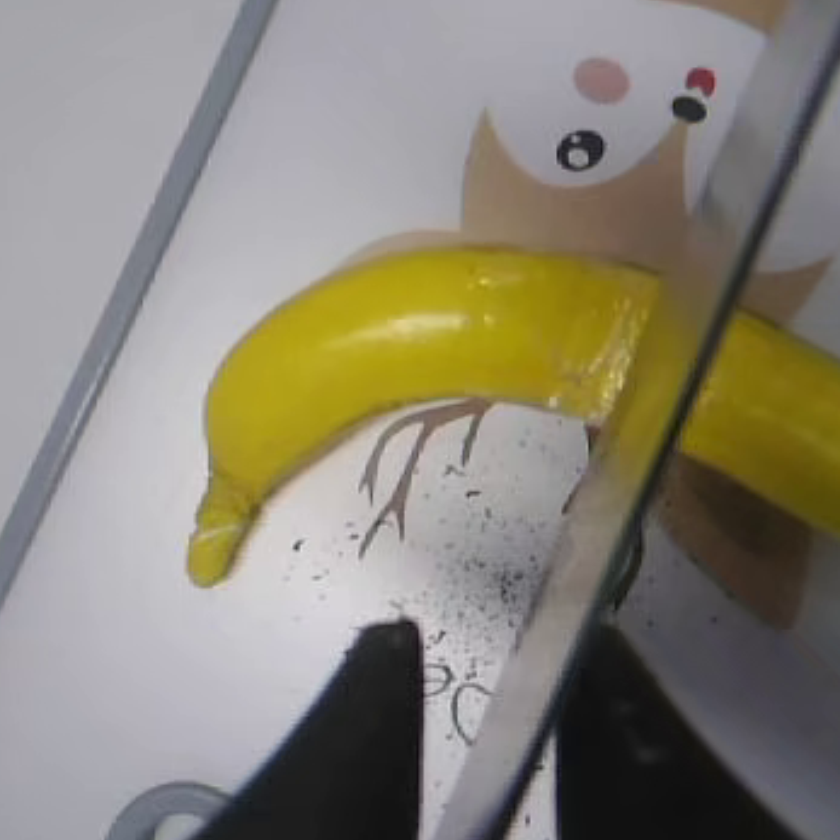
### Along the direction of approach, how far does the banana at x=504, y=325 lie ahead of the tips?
~13.5 centimeters.

